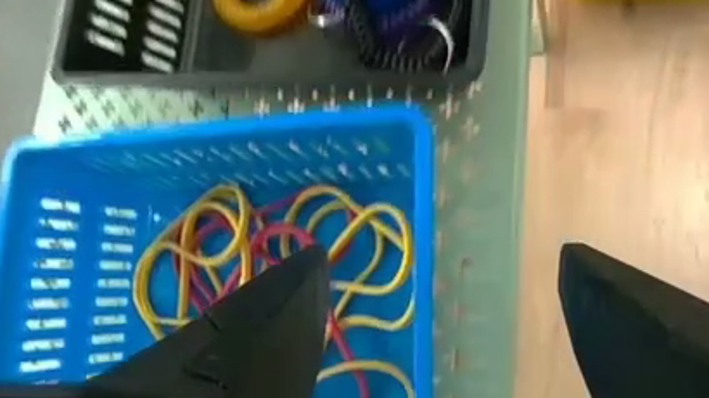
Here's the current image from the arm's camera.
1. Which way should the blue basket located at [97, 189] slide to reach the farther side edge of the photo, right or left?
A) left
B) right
B)
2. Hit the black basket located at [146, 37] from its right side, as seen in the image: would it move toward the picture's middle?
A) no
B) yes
A)
